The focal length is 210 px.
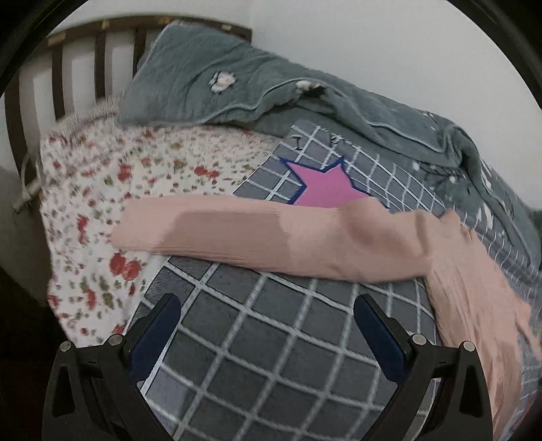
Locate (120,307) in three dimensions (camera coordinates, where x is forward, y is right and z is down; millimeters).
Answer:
(157, -144, 69)

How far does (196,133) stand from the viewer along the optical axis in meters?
0.39

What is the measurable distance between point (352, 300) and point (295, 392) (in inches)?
4.19

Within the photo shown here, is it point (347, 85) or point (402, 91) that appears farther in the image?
point (402, 91)

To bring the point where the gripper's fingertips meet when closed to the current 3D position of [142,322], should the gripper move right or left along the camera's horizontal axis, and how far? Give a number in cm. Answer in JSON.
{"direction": "left", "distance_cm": 5.5}

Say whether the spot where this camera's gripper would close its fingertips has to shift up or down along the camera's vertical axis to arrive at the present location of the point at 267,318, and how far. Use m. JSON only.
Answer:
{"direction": "down", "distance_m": 0.035}

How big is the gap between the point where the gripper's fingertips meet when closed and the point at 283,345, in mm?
61

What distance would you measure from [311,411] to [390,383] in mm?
84

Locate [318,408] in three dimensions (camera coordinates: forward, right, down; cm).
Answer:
(12.3, 4.1, 14.1)

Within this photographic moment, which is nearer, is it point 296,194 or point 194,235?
point 194,235

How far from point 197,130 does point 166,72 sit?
17.8 centimetres

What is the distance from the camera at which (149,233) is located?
199 mm

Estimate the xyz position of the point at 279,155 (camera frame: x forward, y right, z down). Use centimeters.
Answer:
(33.4, 2.0, -13.6)

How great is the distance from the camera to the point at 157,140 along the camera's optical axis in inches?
13.38

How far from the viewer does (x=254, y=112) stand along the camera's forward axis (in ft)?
1.26

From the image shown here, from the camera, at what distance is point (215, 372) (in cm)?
13.5

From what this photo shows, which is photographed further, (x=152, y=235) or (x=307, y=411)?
(x=152, y=235)

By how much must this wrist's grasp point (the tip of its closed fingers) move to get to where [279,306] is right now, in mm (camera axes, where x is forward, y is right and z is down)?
(46, 11, 27)

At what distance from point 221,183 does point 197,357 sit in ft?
0.72

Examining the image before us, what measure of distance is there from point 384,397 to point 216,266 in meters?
0.21

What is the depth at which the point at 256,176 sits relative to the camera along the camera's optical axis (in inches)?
11.71

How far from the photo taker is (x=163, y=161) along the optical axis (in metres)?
0.29

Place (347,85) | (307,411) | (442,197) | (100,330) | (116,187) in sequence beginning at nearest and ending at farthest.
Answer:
(307,411) → (100,330) → (116,187) → (442,197) → (347,85)

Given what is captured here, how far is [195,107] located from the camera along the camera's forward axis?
389 mm

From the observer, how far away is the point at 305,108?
38.1 centimetres

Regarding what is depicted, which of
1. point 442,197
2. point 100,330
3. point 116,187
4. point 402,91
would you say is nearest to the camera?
point 100,330

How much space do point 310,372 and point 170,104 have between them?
531 millimetres
